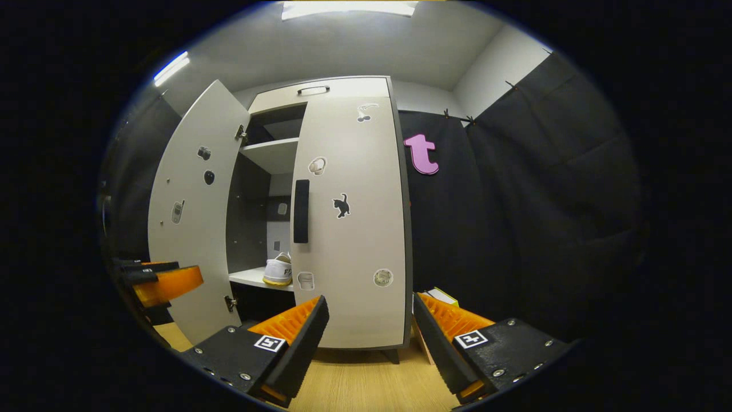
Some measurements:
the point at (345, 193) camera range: 40.4 cm
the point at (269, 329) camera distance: 8.0 cm
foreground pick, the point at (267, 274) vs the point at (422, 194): The point at (267, 274)
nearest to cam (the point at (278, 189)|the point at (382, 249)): The point at (382, 249)
